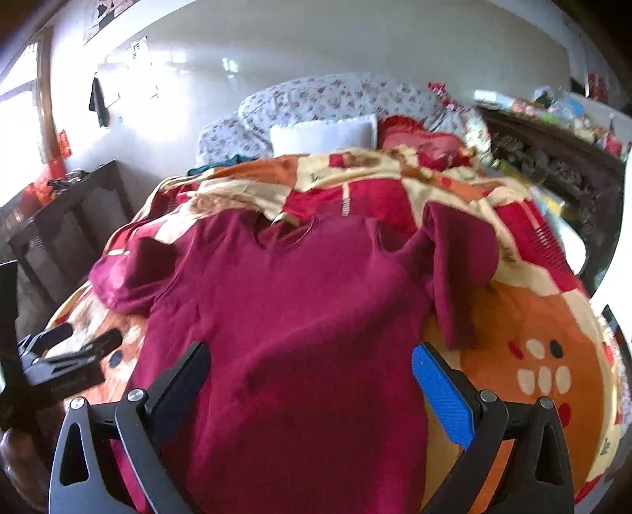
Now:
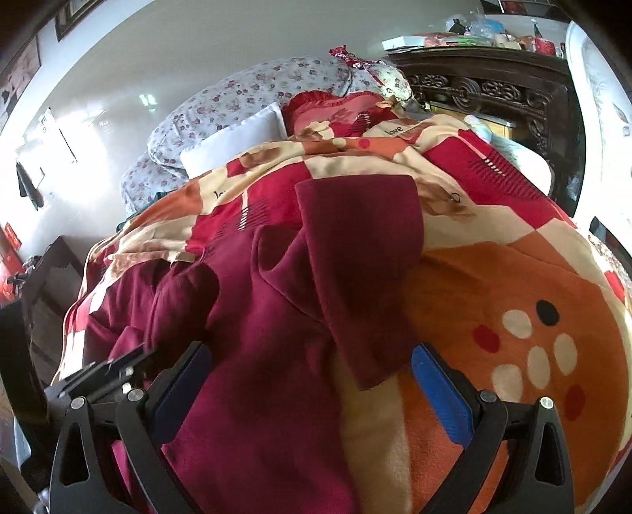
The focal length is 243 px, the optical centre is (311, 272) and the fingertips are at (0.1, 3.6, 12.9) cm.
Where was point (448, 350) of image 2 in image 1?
[490, 348]
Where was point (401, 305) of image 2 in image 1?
[469, 309]
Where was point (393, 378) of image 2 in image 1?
[457, 355]
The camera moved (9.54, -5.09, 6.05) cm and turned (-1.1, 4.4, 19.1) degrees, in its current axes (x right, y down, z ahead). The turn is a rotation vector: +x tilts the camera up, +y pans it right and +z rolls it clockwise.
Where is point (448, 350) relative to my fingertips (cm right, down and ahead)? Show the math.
Match in image 1: (490, 348)
Lens distortion: too large to triangulate
Estimated depth ≈ 17.0 cm
Right of the camera ≈ 11.3 cm
Down from the camera ≈ 6.5 cm
From the fingertips = (right, down, depth) - fingertips = (11.3, 6.5, 17.0) - (0.1, 3.6, 12.9) = (11.2, 2.9, 4.1) cm
Is that point where the fingertips would close? no
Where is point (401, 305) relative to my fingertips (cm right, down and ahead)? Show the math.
Match in image 1: (469, 309)
Lens distortion: too large to triangulate
Estimated depth ≈ 20.0 cm
Right of the camera ≈ 7.8 cm
Down from the camera ≈ 2.9 cm
From the fingertips = (right, down, depth) - fingertips = (7.8, 2.9, 20.0) - (0.1, 3.6, 12.9) = (7.7, -0.7, 7.1) cm
Is that point where the fingertips would close? no
